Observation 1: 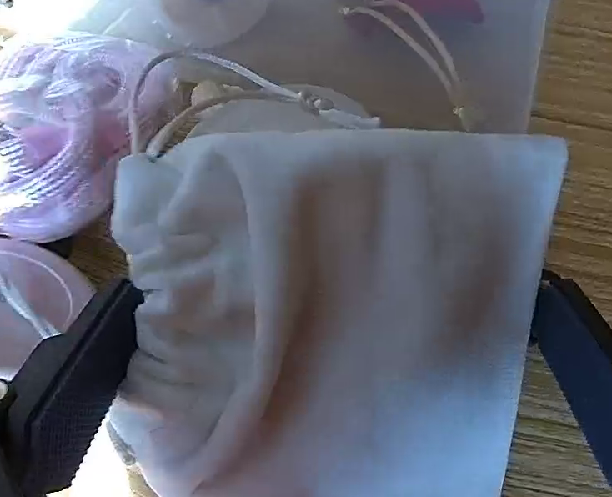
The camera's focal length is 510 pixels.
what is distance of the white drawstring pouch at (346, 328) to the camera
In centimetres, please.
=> 10 cm, roughly.
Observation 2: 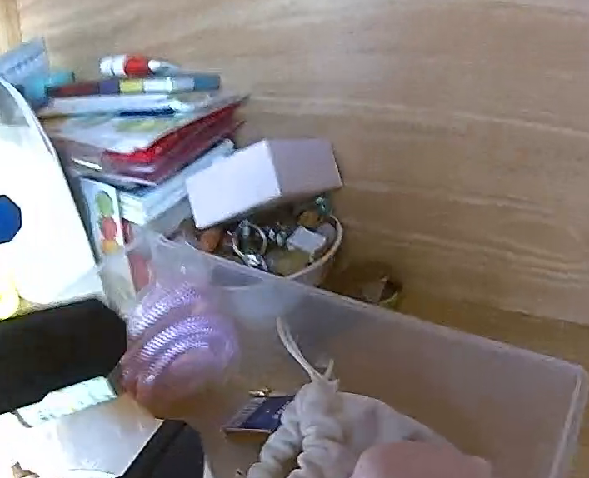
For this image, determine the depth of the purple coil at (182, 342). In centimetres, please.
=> The depth is 26 cm.
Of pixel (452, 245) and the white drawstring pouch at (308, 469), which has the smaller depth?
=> The white drawstring pouch at (308, 469) is nearer the lens.
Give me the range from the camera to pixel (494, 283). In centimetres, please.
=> Pixel (494, 283) sits about 33 cm away.
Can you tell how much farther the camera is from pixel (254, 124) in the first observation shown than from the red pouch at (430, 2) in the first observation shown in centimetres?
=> It's 3 cm deeper.
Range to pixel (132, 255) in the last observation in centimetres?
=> Somewhere near 30 cm.
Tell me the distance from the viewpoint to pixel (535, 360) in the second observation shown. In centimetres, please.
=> The camera is 19 cm from pixel (535, 360) in the second observation shown.
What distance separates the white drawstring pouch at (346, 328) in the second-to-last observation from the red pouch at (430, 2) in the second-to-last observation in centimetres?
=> Somewhere around 9 cm.
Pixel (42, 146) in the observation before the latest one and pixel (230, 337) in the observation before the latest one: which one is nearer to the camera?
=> That would be pixel (230, 337) in the observation before the latest one.
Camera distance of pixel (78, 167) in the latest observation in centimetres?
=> Approximately 30 cm.
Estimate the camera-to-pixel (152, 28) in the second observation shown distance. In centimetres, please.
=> Maybe 37 cm.
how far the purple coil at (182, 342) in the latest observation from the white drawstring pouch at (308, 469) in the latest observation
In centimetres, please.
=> Just about 11 cm.
